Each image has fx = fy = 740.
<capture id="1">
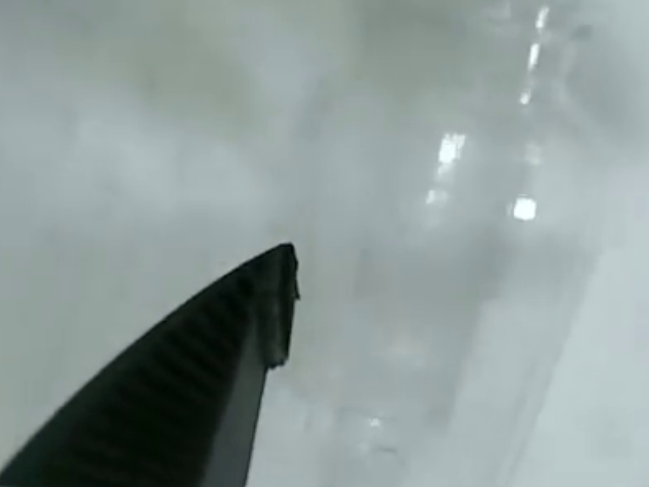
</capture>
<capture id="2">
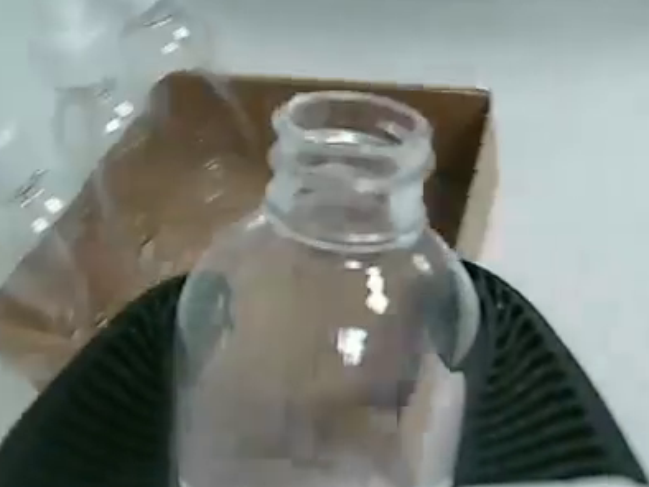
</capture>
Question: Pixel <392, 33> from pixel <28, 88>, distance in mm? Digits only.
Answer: 236

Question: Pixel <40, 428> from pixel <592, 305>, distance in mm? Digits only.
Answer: 233

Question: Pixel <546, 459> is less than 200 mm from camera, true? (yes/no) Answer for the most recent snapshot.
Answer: yes

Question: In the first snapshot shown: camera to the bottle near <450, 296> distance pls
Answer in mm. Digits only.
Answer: 153

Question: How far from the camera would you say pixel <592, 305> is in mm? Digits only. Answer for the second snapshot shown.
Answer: 281

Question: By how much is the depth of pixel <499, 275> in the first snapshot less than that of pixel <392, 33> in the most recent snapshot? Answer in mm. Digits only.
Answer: 293

